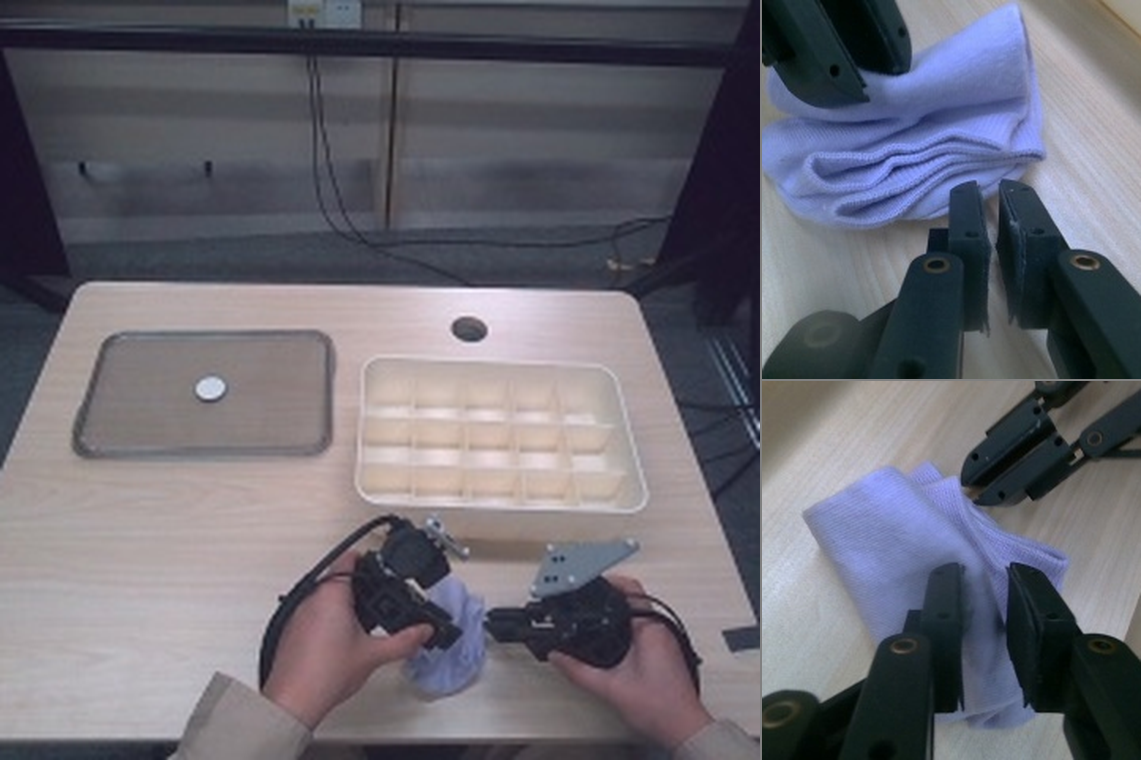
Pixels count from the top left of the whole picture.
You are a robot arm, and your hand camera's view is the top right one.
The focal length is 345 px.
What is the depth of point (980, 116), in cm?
10.2
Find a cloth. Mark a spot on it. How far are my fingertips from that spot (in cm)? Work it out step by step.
Where the fingertips would meet: at (986, 209), depth ~ 11.2 cm
Cloth: at (901, 176), depth ~ 10.3 cm
Ahead = object depth - fingertip depth = 10.3 - 11.2 = -0.9 cm
Right of the fingertips ~ -2.6 cm
Down from the fingertips ~ -1.0 cm
Distance = sqrt(ahead**2 + right**2 + down**2) = sqrt((-0.9)**2 + (-2.6)**2 + (-1.0)**2) = 2.9 cm
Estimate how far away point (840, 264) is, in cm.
11.9
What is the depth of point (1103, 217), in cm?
11.6
